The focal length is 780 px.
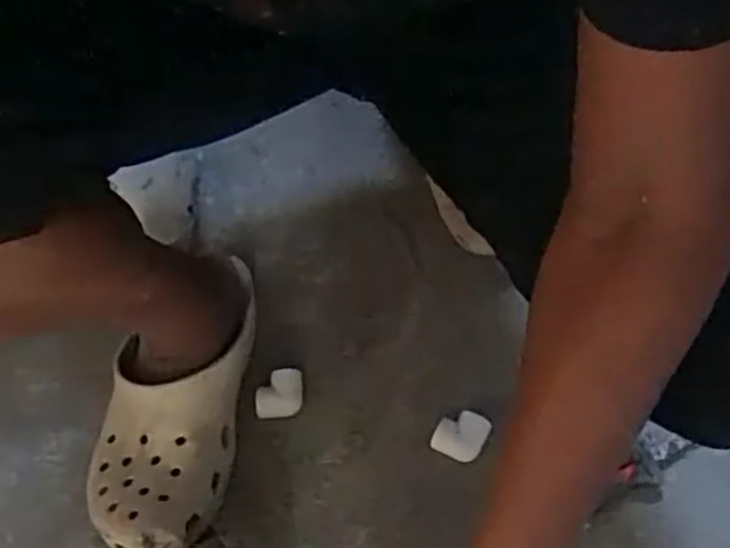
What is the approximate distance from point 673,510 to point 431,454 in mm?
208

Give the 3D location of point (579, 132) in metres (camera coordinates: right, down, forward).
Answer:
(0.101, -0.067, 0.365)

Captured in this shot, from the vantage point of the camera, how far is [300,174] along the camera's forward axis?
81.8 centimetres

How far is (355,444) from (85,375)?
0.256 metres

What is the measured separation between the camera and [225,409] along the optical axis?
2.232 feet

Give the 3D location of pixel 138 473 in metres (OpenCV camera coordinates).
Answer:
(-0.185, 0.163, 0.642)

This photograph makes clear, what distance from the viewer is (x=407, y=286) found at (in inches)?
29.87

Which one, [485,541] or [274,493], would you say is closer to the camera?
[485,541]

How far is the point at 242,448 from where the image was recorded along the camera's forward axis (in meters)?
0.687

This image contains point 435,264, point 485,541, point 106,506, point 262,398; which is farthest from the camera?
point 435,264

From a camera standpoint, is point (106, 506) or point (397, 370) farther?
point (397, 370)

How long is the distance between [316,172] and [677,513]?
471 mm

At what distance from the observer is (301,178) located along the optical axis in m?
0.816

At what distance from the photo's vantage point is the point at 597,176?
358 mm

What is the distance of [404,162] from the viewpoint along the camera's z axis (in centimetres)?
80.6

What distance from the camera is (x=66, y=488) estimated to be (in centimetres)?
69.2

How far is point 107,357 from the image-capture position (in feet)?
2.355

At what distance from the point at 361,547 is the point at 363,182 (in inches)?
14.07

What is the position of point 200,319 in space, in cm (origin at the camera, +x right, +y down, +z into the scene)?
(-14.9, 4.1, 70.4)

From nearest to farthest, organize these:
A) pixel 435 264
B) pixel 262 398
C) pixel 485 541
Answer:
pixel 485 541, pixel 262 398, pixel 435 264

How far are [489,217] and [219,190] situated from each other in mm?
397

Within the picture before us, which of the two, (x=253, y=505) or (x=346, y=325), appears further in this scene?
(x=346, y=325)

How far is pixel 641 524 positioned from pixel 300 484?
29.0 centimetres
